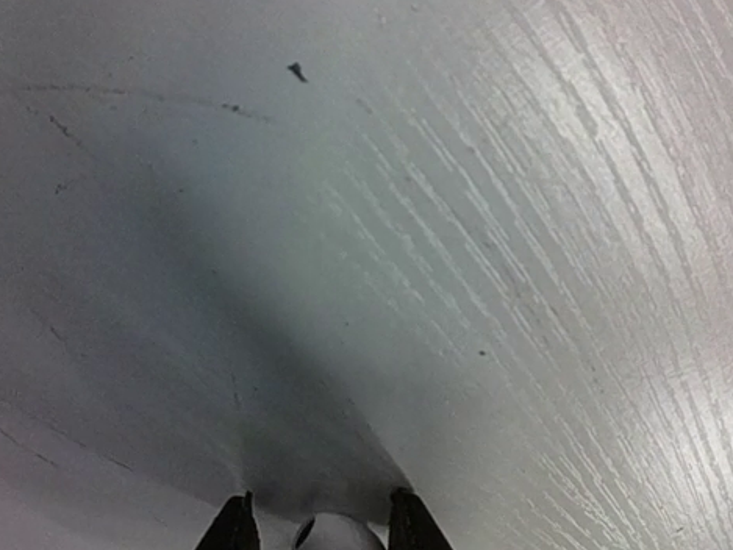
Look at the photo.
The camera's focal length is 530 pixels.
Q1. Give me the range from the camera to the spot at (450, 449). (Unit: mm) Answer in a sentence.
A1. The camera sees the spot at (450, 449) at a depth of 88 mm.

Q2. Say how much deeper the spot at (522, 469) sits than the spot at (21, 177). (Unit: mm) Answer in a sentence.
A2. Measured from the camera, the spot at (522, 469) sits behind the spot at (21, 177) by 23 mm.

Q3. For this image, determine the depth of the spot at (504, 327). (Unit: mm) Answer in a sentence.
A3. In this image, the depth of the spot at (504, 327) is roughly 76 mm.

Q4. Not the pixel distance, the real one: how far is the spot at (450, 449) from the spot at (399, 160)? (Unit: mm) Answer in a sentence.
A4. The direct distance between the spot at (450, 449) and the spot at (399, 160) works out to 51 mm.

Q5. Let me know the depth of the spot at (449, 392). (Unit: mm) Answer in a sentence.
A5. From where the picture was taken, the spot at (449, 392) is about 83 mm away.

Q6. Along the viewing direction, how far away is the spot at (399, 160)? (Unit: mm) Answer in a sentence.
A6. From the viewpoint of this photo, the spot at (399, 160) is 65 mm away.

